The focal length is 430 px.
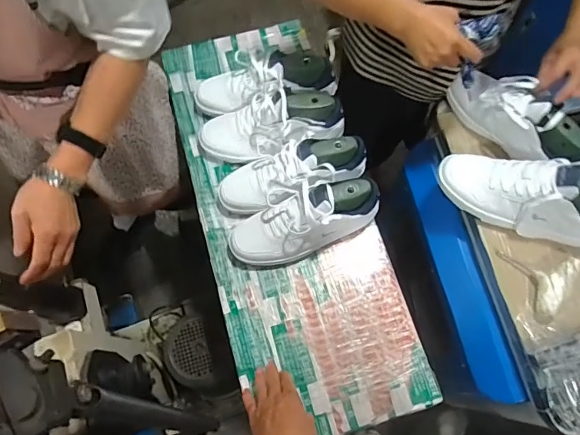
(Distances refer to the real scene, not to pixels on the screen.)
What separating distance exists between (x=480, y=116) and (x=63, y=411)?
74.7 centimetres

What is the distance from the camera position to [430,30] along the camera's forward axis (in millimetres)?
602

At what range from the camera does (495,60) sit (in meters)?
1.37

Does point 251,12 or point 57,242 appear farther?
point 251,12

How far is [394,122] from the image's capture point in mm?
1130

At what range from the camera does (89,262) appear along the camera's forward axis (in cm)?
141.2

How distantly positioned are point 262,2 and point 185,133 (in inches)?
52.62

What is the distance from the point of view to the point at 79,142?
61.5 centimetres

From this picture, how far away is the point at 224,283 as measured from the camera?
77.5 centimetres

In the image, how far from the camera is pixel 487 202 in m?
0.69

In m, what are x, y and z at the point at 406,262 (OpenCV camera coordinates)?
(0.347, 0.134, 1.259)

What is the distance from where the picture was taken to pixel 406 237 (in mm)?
1232

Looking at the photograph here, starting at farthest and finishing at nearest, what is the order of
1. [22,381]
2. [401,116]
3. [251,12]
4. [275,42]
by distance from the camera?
[251,12] > [401,116] > [275,42] > [22,381]

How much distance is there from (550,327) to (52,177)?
2.517 feet

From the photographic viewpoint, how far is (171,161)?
36.54 inches

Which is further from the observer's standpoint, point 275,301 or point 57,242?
point 275,301

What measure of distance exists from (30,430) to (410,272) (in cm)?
103.6

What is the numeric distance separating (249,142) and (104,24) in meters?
0.31

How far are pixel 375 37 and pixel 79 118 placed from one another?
0.53m

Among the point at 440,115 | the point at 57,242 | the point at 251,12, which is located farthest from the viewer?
the point at 251,12

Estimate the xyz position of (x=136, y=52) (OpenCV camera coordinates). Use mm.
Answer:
(-206, -223, 588)

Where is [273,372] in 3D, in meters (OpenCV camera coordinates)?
(-0.026, 0.250, 0.691)

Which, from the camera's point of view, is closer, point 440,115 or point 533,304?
point 533,304
